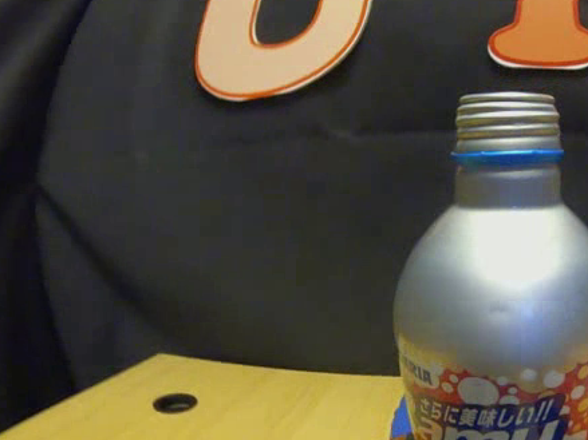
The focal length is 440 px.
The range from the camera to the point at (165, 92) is 551 mm.
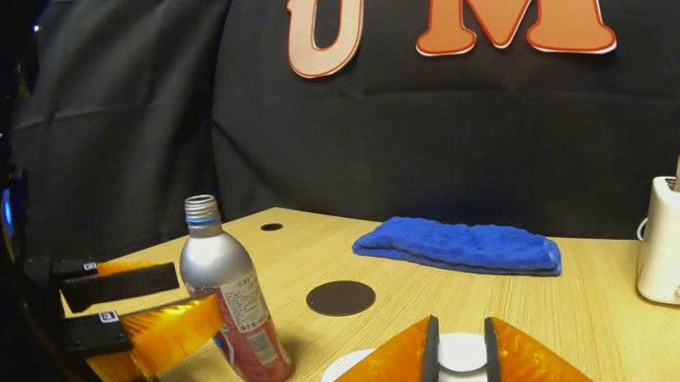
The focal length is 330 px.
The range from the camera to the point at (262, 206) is 1006 mm.
